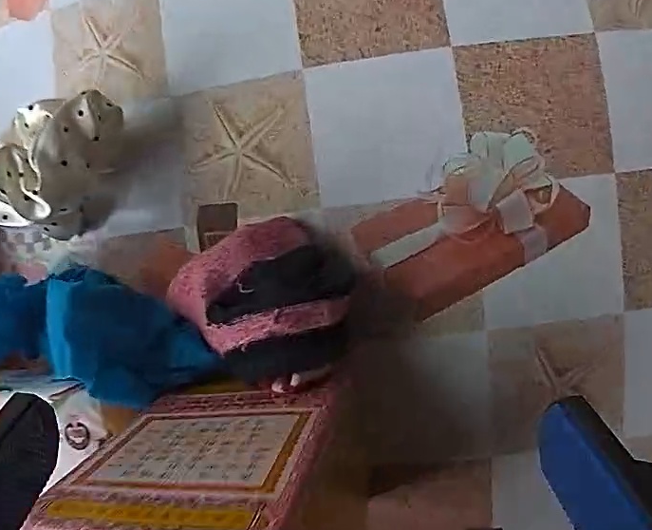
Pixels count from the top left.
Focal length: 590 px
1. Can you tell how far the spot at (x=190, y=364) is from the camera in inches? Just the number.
9.4
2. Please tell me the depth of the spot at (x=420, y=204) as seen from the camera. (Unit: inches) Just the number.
9.8
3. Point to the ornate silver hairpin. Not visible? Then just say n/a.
n/a
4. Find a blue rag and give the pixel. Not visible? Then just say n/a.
(x=90, y=333)
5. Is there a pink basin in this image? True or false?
False
